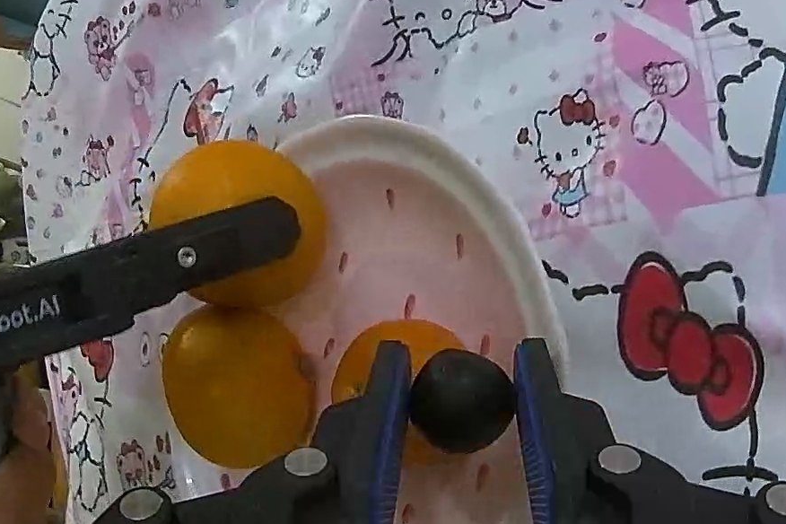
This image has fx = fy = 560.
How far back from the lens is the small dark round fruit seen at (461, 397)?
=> about 0.110 meters
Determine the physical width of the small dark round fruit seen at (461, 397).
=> about 0.022 meters
